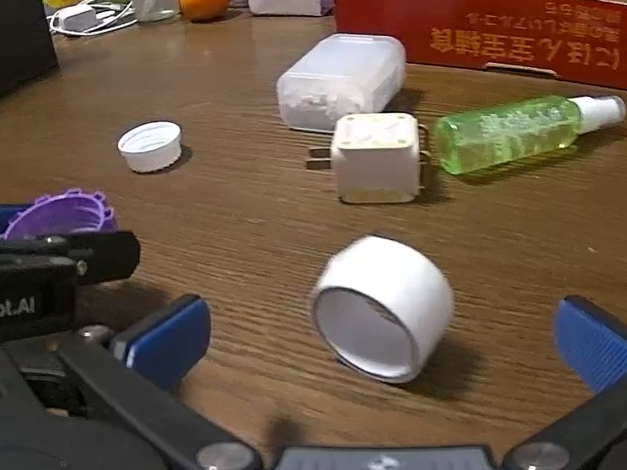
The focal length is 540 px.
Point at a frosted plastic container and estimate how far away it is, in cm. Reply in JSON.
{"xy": [349, 73], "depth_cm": 33.5}
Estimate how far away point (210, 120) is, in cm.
37.0
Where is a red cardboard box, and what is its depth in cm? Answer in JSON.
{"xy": [574, 21], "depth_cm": 38.0}
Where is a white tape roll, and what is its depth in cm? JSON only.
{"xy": [382, 301], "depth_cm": 15.7}
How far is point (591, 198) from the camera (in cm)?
27.1
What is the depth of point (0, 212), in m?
0.18
